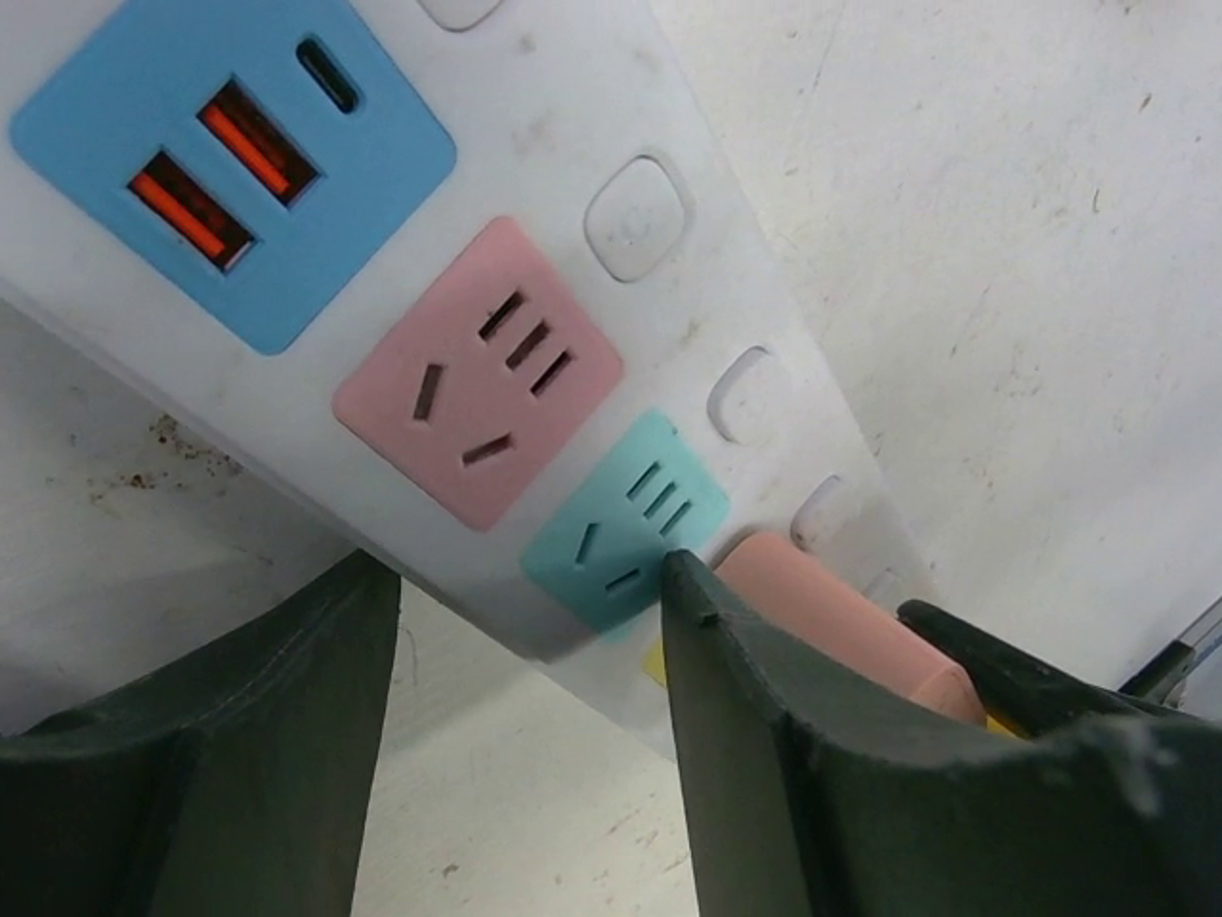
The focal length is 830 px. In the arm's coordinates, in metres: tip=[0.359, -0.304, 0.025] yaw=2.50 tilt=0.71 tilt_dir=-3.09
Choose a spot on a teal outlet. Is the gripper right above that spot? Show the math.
Teal outlet: pixel (646, 507)
Going straight down, the gripper lands at: (526, 562)
Offset right in the picture: about 0.014 m
Offset up in the picture: about 0.015 m
Picture right, in the arm's axes = (cos(yaw), sin(yaw)) = (cos(2.50), sin(2.50)) = (-0.801, 0.598)
Picture up, in the arm's axes = (-sin(yaw), cos(yaw)) = (-0.598, -0.801)
Move = offset right * picture right + offset up * picture up = 0.014 * (-0.801, 0.598) + 0.015 * (-0.598, -0.801) = (-0.020, -0.004) m
Target = tip + move = (0.359, -0.304) + (-0.020, -0.004) = (0.339, -0.308) m
Distance to move = sqrt((-0.020)^2 + (-0.004)^2) = 0.02040 m
Lined up (within 0.02 m)? 0.02040 >= 0.02, so no
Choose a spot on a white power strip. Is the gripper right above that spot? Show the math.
White power strip: pixel (371, 214)
Going straight down, the gripper lands at: (526, 562)
Offset right in the picture: about -0.030 m
Offset up in the picture: about 0.065 m
Picture right, in the arm's axes = (cos(yaw), sin(yaw)) = (cos(2.50), sin(2.50)) = (-0.801, 0.598)
Picture up, in the arm's axes = (-sin(yaw), cos(yaw)) = (-0.598, -0.801)
Move = offset right * picture right + offset up * picture up = -0.030 * (-0.801, 0.598) + 0.065 * (-0.598, -0.801) = (-0.015, -0.070) m
Target = tip + move = (0.359, -0.304) + (-0.015, -0.070) = (0.344, -0.374) m
Distance to move = sqrt((-0.015)^2 + (-0.070)^2) = 0.072 m
Lined up (within 0.02 m)? 0.072 >= 0.02, so no
